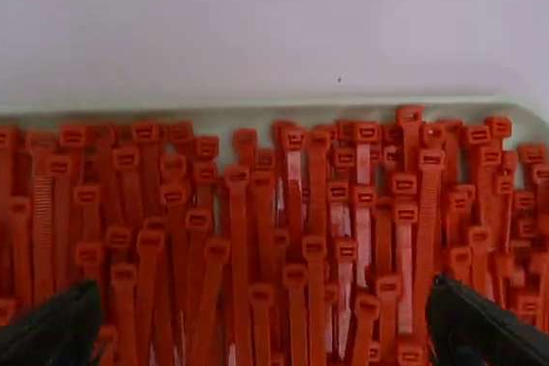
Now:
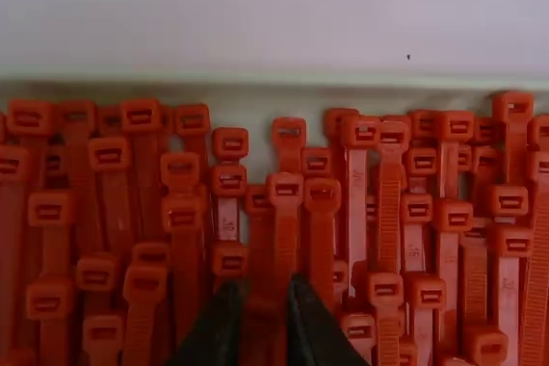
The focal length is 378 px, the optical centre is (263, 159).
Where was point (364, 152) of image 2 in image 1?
[298, 152]
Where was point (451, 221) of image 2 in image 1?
[361, 199]
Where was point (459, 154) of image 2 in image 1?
[371, 152]
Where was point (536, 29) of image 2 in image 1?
[440, 55]
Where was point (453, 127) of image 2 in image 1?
[362, 133]
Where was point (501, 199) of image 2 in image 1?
[397, 183]
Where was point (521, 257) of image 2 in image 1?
[412, 223]
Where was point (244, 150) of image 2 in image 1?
[215, 152]
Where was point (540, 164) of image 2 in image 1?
[425, 157]
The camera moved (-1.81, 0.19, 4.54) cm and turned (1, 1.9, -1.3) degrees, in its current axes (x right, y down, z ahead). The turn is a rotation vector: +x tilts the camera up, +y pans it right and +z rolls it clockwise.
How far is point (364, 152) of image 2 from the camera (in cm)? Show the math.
Match in image 1: (298, 152)
Lens distortion: small
Without the rotation = (298, 152) rotated by (-1, -1.9, 1.3) degrees = (285, 159)
Parallax in x = 285 − 364 = -79 px
Pixels from centre = 285 − 263 = 22 px
Depth = (focal length × move right − pixels from centre × move ahead) / parallax = (378 × (-1.81) − 22 × 4.54) / (-79) = (-684.18 − 99.88) / (-79) = -784.06 / (-79) = 9.9 cm
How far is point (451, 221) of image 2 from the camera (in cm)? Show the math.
Match in image 1: (361, 199)
Lens distortion: small
Without the rotation = (361, 199) rotated by (-1, -1.9, 1.3) degrees = (347, 207)
Parallax in x = 347 − 451 = -104 px
Pixels from centre = 347 − 263 = 84 px
Depth = (focal length × move right − pixels from centre × move ahead) / parallax = (378 × (-1.81) − 84 × 4.54) / (-104) = (-684.18 − 381.36) / (-104) = -1065.54 / (-104) = 10.2 cm
